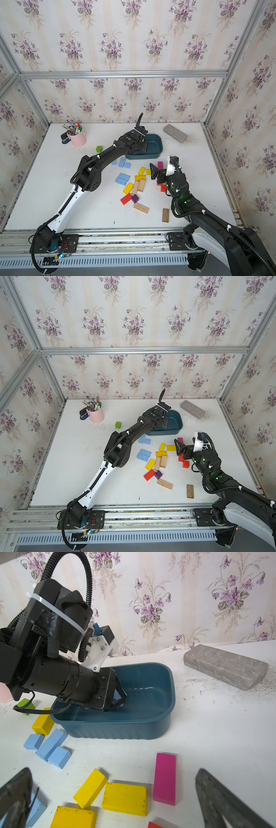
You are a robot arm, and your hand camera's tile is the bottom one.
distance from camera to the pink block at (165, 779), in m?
0.223 m
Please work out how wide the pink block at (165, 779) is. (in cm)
3.0 cm
